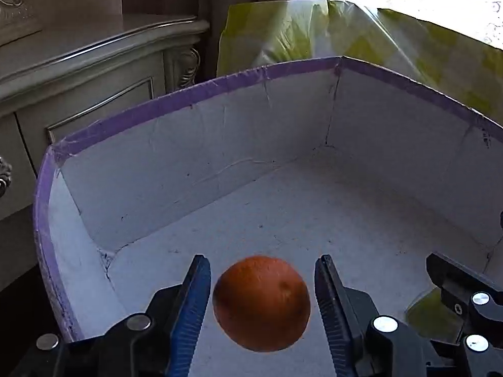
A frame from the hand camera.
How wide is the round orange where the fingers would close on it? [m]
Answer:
That'd be about 0.033 meters.
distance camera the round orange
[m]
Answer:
0.093 meters, roughly.
